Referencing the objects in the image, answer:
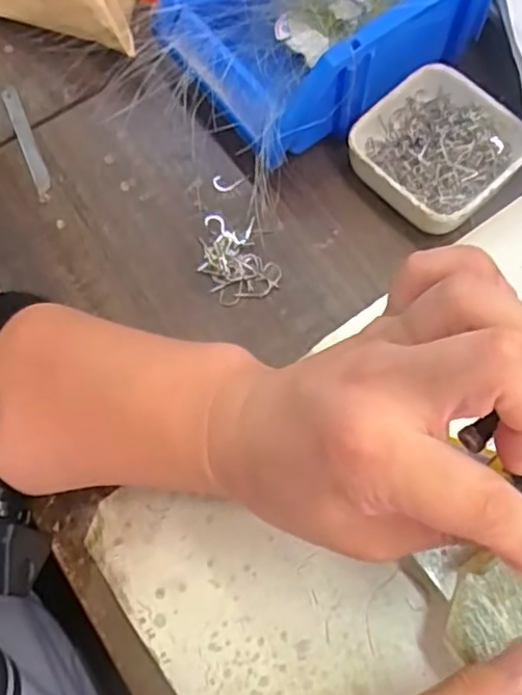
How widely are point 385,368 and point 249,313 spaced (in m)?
0.168

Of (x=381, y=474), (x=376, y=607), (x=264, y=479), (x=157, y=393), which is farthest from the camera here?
(x=376, y=607)

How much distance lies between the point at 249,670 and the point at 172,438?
0.423 feet

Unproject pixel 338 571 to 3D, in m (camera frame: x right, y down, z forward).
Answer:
(0.038, 0.110, 0.328)

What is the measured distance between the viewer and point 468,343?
0.644ft

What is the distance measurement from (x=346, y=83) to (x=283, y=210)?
3.12 inches

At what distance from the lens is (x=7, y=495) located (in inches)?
12.02

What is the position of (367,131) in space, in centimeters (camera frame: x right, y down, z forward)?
(6.2, -12.5, 38.2)

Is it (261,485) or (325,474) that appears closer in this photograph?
(325,474)

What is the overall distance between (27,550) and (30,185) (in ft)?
0.705

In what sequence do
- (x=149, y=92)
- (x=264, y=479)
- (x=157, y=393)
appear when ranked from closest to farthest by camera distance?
(x=264, y=479), (x=157, y=393), (x=149, y=92)

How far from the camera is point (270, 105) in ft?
1.183

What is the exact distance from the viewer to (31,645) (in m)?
0.356

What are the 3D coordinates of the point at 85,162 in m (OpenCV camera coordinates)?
(-0.105, -0.111, 0.404)

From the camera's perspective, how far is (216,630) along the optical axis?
0.324 meters

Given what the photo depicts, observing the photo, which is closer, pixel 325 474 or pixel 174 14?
pixel 325 474

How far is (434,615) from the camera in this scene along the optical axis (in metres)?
0.319

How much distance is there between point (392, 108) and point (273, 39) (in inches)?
3.21

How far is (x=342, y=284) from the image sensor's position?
1.233ft

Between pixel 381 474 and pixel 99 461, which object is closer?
pixel 381 474

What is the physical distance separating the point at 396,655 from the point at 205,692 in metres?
0.092

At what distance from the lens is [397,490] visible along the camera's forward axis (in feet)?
0.668

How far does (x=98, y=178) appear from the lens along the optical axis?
0.399m
